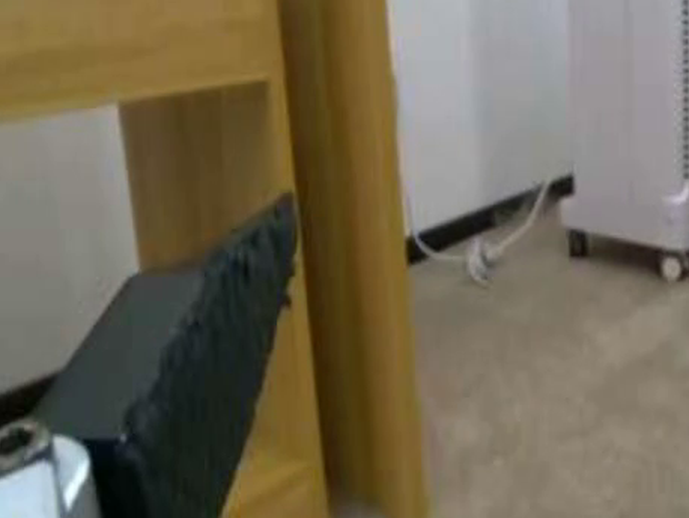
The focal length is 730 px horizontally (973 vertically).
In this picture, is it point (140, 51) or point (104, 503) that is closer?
point (104, 503)

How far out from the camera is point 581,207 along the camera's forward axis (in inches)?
58.72

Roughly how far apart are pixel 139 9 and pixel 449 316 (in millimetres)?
848

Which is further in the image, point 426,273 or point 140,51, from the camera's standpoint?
point 426,273

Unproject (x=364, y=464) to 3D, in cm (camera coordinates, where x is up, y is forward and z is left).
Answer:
(-17.6, 86.0, -2.7)

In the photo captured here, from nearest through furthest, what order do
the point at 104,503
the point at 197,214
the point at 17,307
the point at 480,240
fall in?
the point at 104,503, the point at 197,214, the point at 17,307, the point at 480,240

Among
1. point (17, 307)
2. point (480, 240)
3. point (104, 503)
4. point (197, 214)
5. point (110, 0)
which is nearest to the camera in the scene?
point (104, 503)

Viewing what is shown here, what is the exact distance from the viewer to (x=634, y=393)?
1006mm

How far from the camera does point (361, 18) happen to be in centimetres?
72.4

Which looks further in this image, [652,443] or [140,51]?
[652,443]

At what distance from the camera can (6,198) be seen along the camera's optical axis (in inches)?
48.19

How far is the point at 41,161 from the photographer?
1.243 meters

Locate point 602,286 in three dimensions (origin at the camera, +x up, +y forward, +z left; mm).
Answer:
(-40, 1372, -503)

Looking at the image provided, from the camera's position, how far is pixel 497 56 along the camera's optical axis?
5.875 feet

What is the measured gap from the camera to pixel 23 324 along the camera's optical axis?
125.7cm

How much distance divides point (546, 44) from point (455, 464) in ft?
3.953

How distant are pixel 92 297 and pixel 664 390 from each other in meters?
0.919

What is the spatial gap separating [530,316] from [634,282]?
0.236 meters

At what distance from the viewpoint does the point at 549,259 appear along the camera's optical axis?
61.40 inches

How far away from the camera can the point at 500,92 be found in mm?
1810

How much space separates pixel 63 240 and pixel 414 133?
74.6 centimetres

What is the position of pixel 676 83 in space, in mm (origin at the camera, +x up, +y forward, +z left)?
(243, 1254, -605)

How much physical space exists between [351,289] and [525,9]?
48.03 inches
